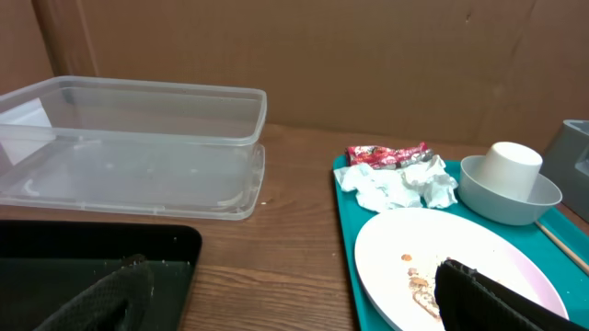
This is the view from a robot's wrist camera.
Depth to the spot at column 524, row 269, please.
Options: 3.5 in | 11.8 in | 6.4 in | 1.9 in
11.8 in

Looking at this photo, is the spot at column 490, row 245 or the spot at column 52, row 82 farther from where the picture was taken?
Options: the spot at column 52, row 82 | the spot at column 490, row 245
the spot at column 52, row 82

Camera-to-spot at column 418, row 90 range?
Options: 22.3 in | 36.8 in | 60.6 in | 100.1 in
22.3 in

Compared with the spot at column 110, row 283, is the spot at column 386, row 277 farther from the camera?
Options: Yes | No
Yes

